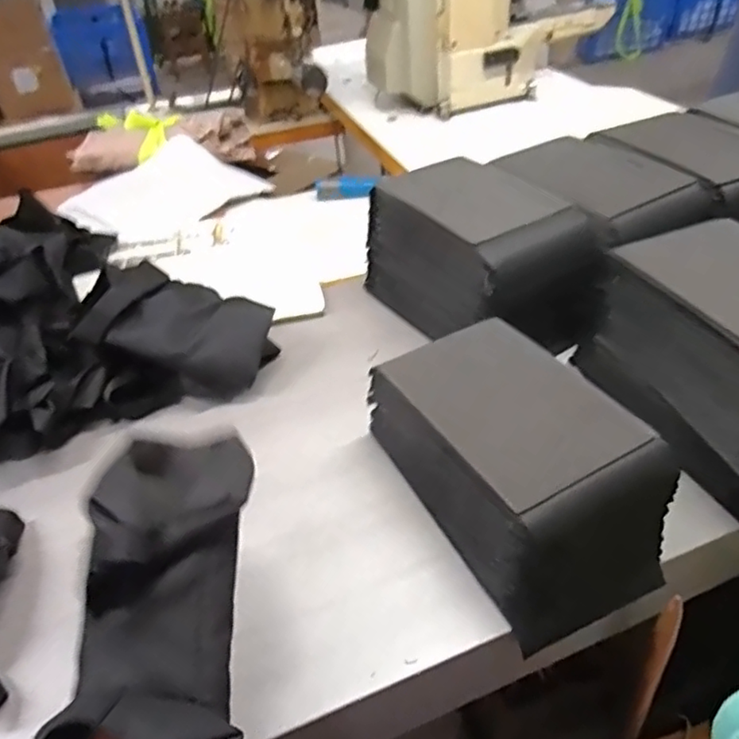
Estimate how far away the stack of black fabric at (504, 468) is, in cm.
60.1
